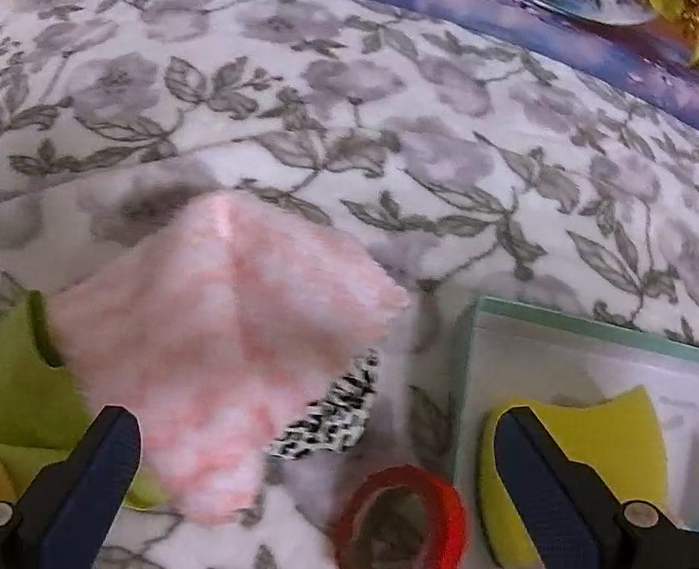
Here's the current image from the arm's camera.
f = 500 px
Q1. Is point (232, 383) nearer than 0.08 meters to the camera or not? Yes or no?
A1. No.

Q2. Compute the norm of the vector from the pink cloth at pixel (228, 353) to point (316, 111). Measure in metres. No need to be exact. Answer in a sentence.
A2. The vector from the pink cloth at pixel (228, 353) to point (316, 111) has a length of 0.19 meters.

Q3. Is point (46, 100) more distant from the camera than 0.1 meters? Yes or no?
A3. Yes.

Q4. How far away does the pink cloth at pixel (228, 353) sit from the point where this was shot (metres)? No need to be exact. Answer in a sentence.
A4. Looking through the camera, the pink cloth at pixel (228, 353) is about 0.16 meters away.

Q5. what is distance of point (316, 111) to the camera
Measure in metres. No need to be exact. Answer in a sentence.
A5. From the viewpoint of this photo, point (316, 111) is 0.29 meters away.

